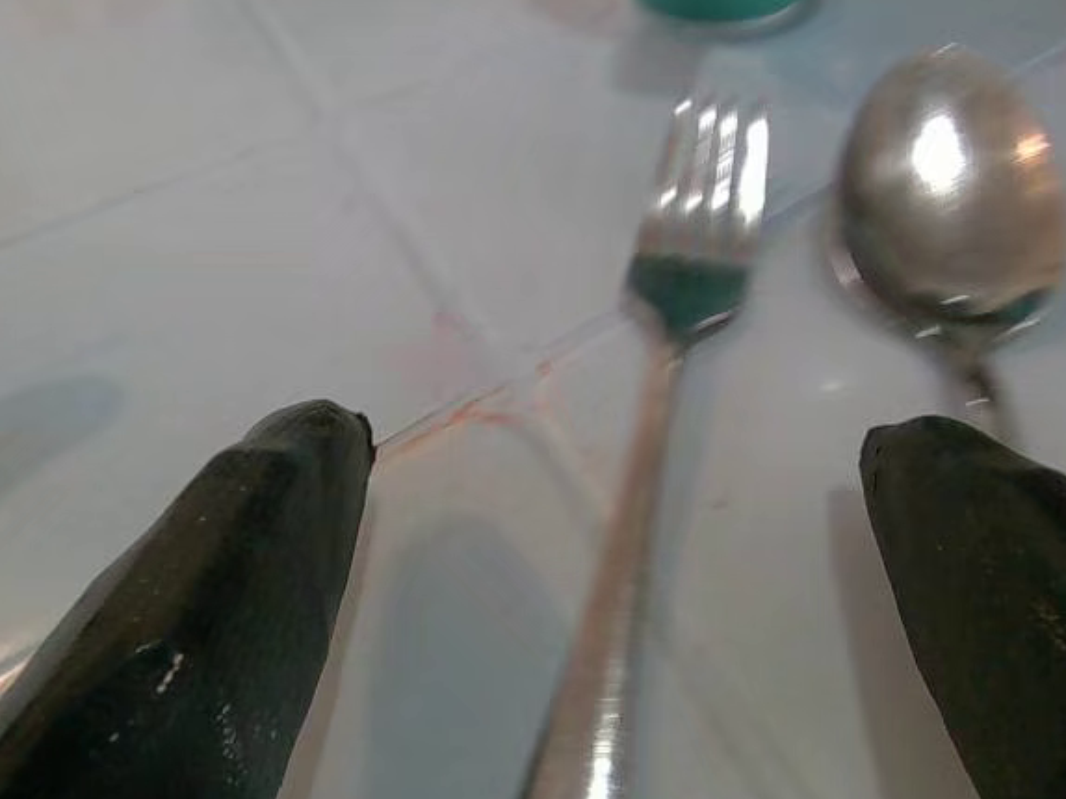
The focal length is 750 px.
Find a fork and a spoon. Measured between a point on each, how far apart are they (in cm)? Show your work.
Fork: pixel (701, 229), depth ≈ 14.7 cm
Spoon: pixel (951, 216), depth ≈ 12.8 cm
Offset in the image plane ≈ 3.9 cm
Depth offset = 14.7 - 12.8 = 1.9 cm
Distance = √(offset in the image plane² + depth offset²) = √(3.9² + 1.9²) = 4.3 cm
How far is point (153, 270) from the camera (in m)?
0.152
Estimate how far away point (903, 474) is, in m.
0.088
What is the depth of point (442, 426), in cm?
12.2
